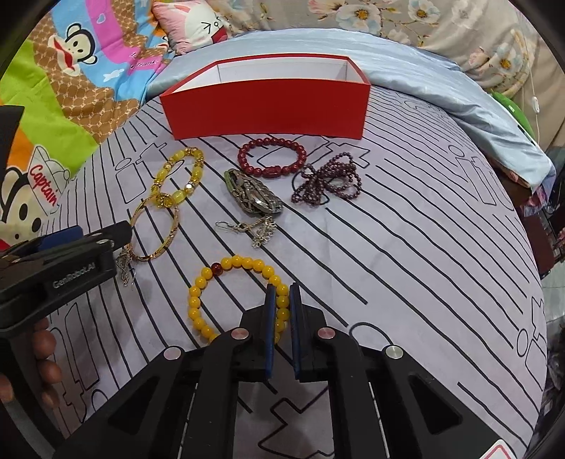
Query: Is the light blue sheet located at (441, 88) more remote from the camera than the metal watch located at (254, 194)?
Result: Yes.
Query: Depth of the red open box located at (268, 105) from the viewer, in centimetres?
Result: 18.8 centimetres.
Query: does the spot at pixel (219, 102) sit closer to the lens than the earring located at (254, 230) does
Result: No.
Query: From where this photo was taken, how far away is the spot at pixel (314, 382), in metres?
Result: 0.098 metres.
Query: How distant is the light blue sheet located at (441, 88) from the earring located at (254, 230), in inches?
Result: 20.0 inches.
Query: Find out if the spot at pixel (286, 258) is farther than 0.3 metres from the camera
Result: No.
